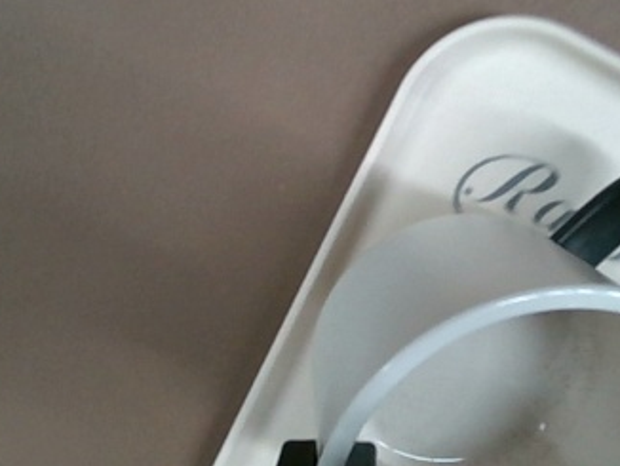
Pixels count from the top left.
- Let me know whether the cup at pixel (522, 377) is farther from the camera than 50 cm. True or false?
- false
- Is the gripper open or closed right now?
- Slightly open, around a rim
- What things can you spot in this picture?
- White cup, tray with lettering, dark handle, gripper tips, brownish surface
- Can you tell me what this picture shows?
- Black gripper tips are at the rim of a white cup that sits over a pale tray with dark script lettering, on a brownish surface.
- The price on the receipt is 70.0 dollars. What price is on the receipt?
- 70.0 dollars
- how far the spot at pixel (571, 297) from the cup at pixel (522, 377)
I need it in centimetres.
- ~9.8 cm
